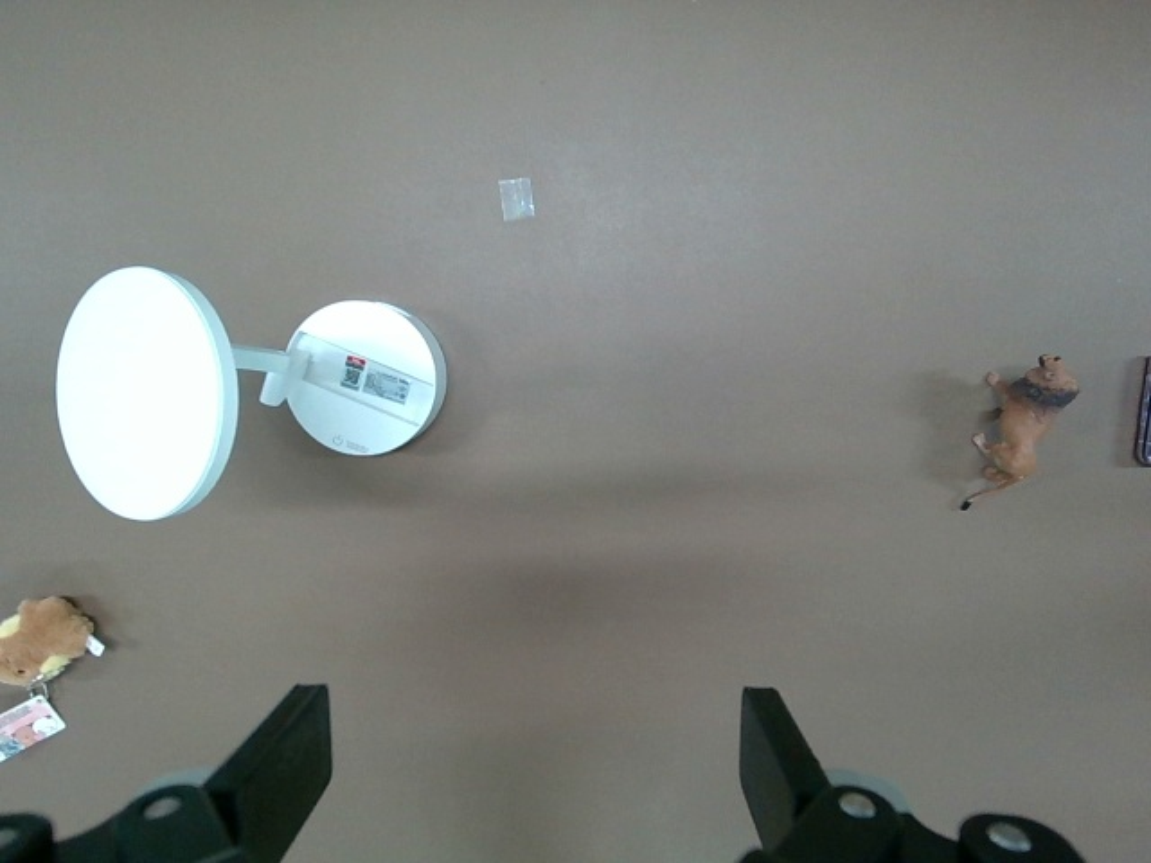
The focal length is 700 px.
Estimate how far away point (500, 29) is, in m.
0.515
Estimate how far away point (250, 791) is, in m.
0.115
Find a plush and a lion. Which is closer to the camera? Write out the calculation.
Plush: pixel (45, 637), depth: about 56.5 cm
Lion: pixel (1045, 391), depth: about 50.1 cm
Comparison: 50.1 < 56.5
Closer: lion
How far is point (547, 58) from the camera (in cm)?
51.8
